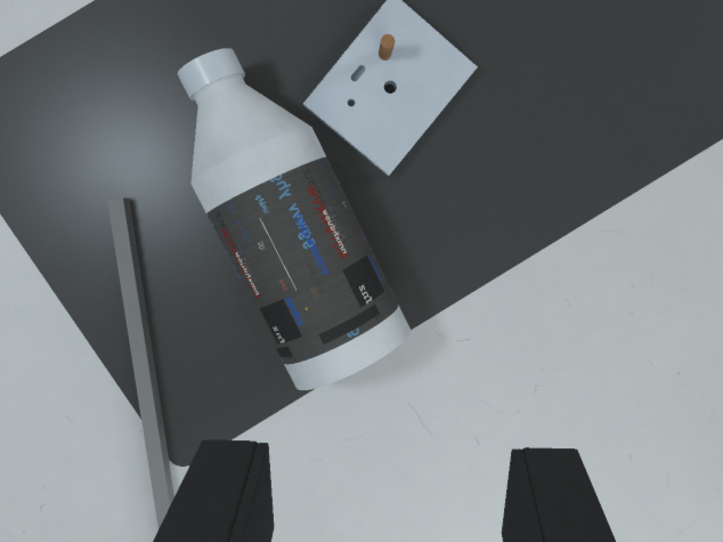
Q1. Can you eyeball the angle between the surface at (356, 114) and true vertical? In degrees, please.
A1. 90°

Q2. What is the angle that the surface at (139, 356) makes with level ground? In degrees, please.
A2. 0°

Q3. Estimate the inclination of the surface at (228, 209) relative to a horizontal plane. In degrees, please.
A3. 34°

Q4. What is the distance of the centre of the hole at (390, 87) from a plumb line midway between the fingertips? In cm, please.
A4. 10 cm

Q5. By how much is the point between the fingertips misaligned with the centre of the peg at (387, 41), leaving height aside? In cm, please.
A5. 12 cm

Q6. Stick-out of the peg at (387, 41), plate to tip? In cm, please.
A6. 3 cm

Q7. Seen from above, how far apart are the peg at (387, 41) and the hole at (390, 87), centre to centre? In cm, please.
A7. 2 cm

